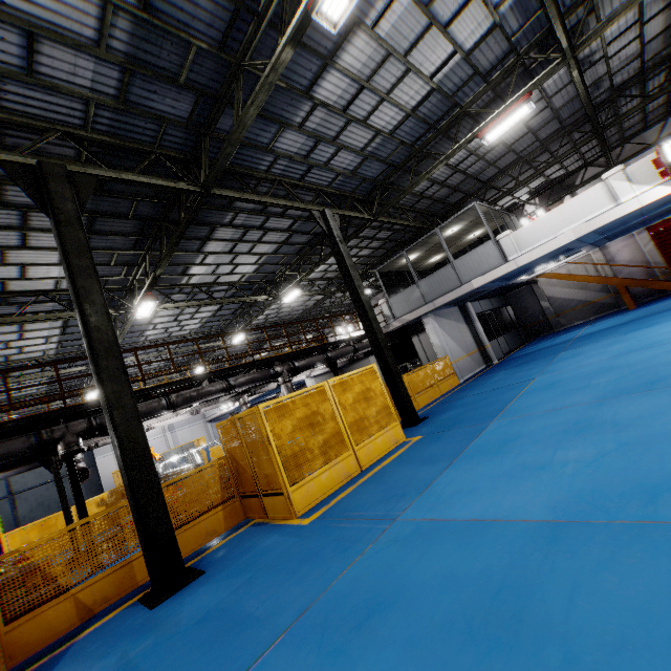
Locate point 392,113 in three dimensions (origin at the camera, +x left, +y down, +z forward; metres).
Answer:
(-1.77, -6.89, 10.42)

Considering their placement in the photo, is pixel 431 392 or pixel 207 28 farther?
pixel 431 392

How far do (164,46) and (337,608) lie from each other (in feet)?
30.7

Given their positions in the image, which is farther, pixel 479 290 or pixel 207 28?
pixel 479 290

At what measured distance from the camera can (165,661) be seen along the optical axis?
355 cm

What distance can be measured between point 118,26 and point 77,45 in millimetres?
794

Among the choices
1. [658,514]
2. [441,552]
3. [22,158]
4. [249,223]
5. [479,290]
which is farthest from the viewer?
[479,290]

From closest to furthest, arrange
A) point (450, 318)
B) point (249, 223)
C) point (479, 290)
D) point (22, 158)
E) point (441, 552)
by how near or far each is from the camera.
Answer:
1. point (441, 552)
2. point (22, 158)
3. point (249, 223)
4. point (479, 290)
5. point (450, 318)

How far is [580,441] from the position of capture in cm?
481

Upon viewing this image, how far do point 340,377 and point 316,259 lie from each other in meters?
12.1

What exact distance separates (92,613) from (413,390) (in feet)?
36.6

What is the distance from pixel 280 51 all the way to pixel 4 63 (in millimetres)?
4709

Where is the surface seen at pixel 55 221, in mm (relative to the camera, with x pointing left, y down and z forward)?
(5146, -2087, 6156)

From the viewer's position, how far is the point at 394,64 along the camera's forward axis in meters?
8.74

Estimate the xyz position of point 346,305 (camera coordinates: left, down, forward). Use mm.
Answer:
(-1096, -2975, 33406)

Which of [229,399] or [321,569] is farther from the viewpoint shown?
[229,399]

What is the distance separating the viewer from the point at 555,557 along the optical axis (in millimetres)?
2832

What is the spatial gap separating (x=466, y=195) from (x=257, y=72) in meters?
14.3

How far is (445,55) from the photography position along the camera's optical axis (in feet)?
29.7

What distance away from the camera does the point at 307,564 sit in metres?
4.40

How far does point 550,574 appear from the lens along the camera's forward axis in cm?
268

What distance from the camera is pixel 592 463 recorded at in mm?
4078

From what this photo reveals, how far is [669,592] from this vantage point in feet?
7.06
